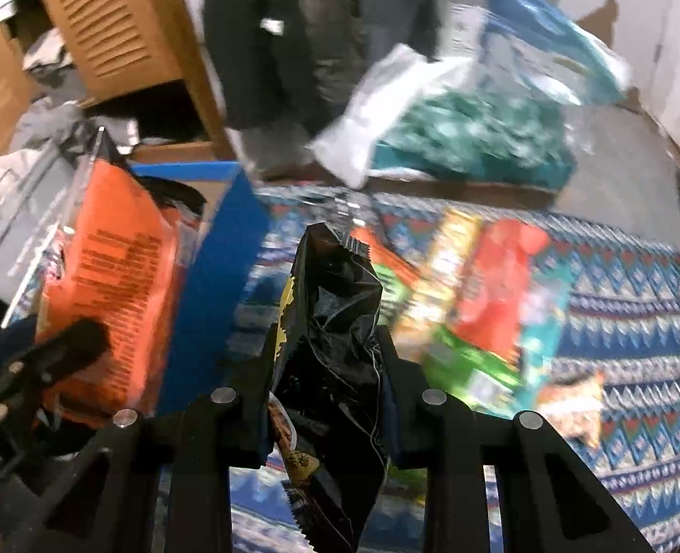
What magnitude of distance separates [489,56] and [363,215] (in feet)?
1.19

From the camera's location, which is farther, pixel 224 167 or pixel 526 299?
pixel 224 167

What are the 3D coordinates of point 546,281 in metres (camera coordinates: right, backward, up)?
(0.193, -0.263, -0.008)

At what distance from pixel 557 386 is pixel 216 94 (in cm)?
76.9

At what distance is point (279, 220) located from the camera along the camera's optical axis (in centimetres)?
40.1

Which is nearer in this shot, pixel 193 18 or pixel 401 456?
pixel 401 456

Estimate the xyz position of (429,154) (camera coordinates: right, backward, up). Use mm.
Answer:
(128, -426, 169)

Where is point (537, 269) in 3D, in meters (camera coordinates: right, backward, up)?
(0.223, -0.323, 0.005)

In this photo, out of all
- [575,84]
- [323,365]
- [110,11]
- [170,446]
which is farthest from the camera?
[110,11]

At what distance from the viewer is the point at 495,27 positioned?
1.018ft

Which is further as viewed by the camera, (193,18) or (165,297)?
(193,18)

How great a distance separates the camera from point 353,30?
1.288 feet

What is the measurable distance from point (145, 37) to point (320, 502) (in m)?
0.84

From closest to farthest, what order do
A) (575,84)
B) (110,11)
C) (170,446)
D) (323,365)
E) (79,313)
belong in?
(170,446), (323,365), (79,313), (575,84), (110,11)

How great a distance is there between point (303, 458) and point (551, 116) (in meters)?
0.50

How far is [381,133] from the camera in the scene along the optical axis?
456 millimetres

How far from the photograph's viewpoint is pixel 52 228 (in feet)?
1.57

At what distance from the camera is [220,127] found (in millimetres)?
765

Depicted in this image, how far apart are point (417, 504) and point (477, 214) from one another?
30.7 cm

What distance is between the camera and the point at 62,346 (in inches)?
3.67

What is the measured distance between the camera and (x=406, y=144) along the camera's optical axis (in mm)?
433

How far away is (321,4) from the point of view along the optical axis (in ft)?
1.16

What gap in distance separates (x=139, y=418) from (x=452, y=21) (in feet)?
2.43
